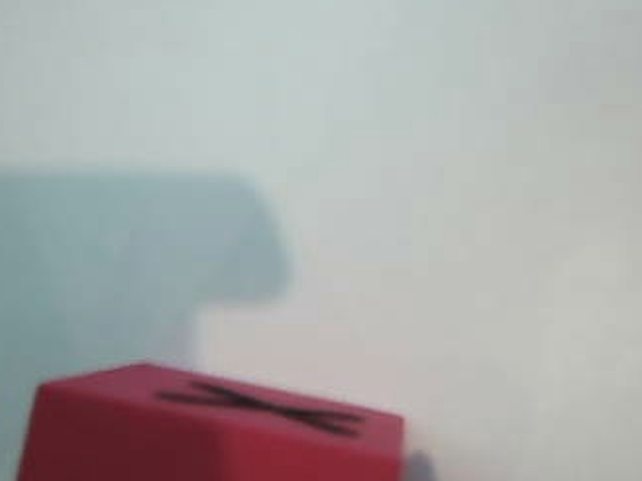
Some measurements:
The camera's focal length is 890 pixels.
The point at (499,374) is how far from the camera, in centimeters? approx. 16.4 centimeters
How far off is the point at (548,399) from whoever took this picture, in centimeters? approx. 16.3 centimeters
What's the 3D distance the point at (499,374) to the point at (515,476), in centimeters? approx. 1.9 centimeters
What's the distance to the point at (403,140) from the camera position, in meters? approx. 0.169 meters
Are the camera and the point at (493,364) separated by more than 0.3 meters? no
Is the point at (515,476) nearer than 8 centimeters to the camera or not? no
